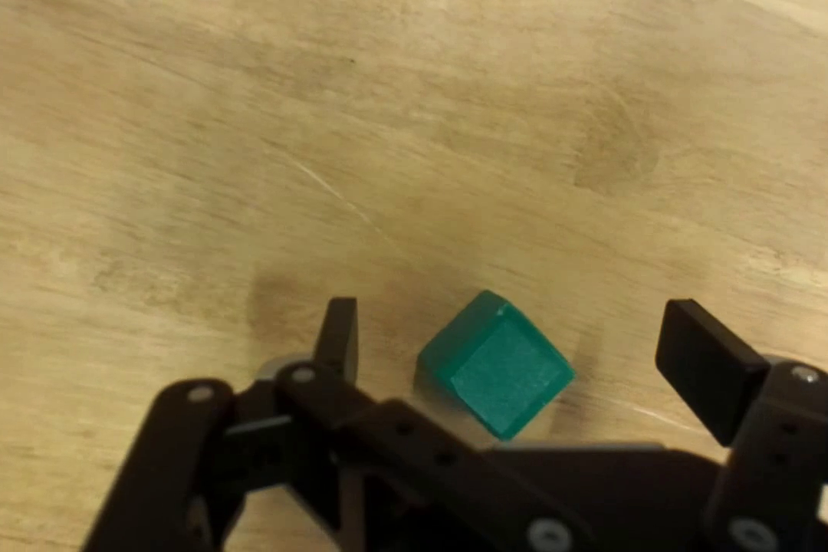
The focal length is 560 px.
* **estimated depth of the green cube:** 0.169 m
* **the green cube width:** 0.040 m
